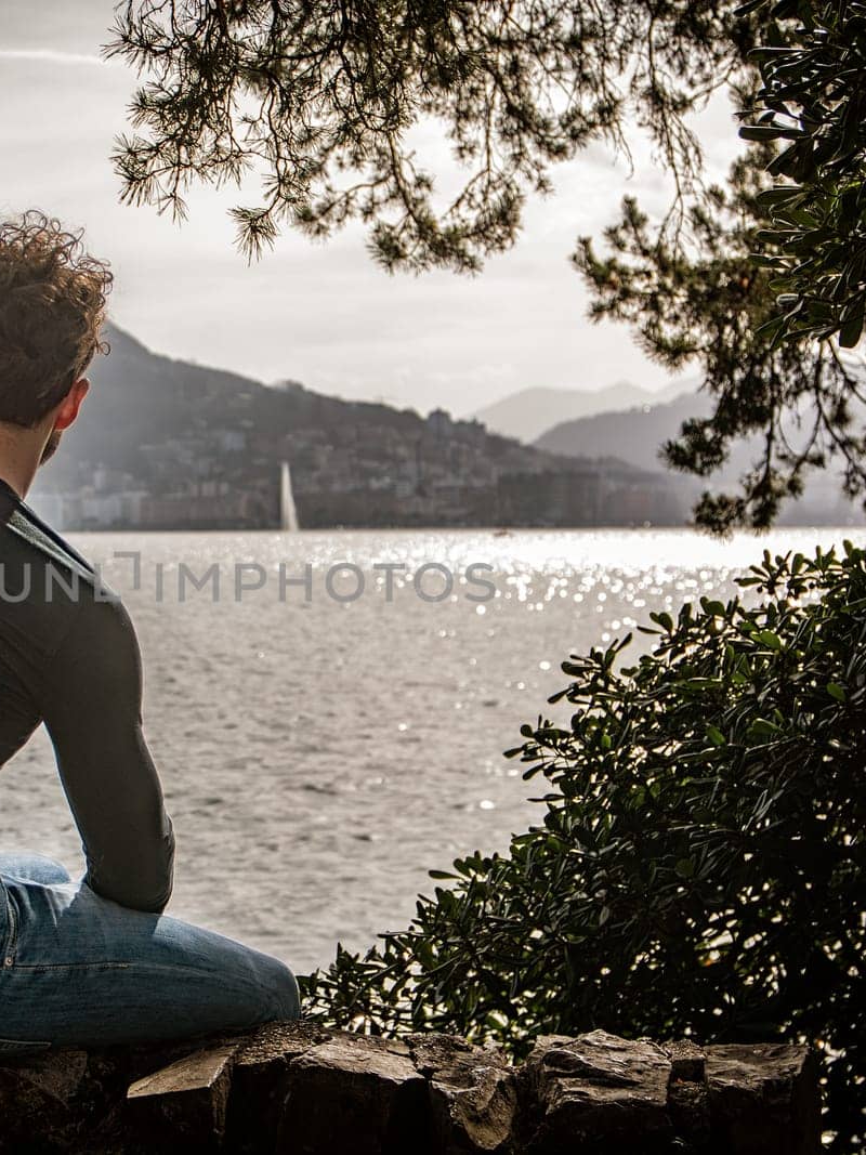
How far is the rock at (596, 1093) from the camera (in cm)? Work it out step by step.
Opposite edges: (522, 1091), (669, 1091)
Real span ≈ 18.8 cm
Span in the image = 669 − 522 = 147 px
Focal length ≈ 1330 px
Distance from the camera = focal length × real span ÷ span in the image = 1330 × 18.8 ÷ 147 = 170.1 cm
